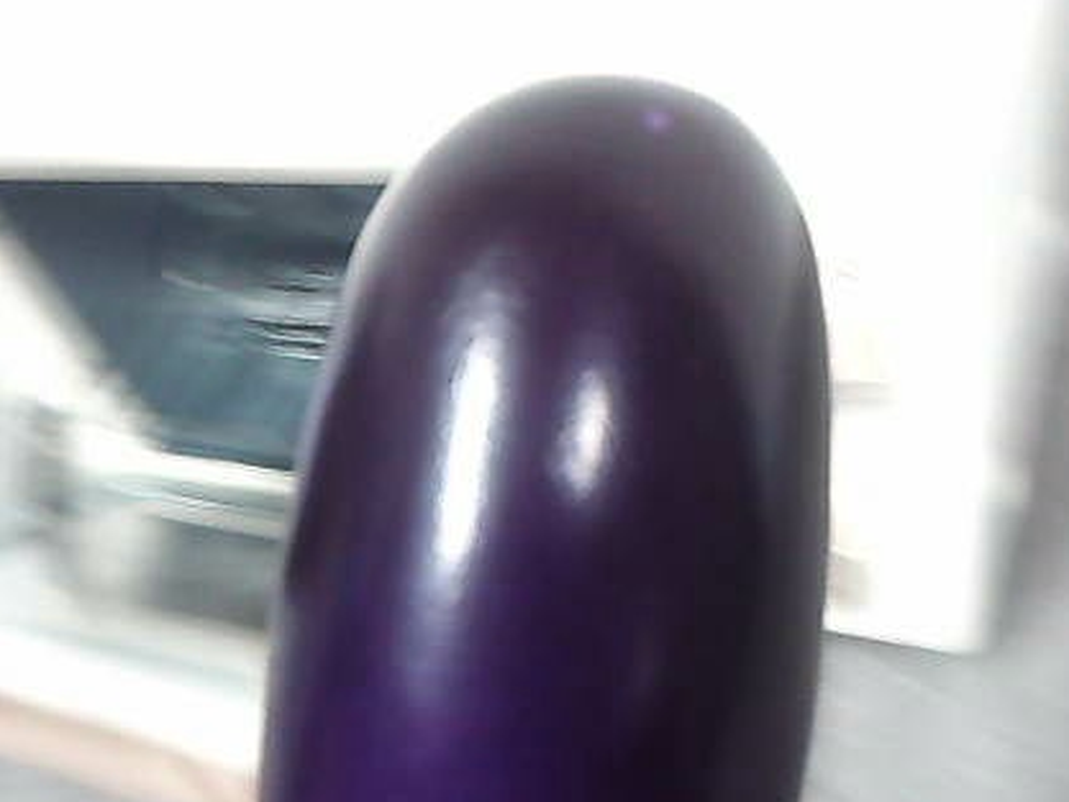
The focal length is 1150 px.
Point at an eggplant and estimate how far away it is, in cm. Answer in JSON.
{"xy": [555, 588], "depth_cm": 7.3}
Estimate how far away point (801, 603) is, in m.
0.082
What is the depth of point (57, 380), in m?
0.446
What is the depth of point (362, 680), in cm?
7.7
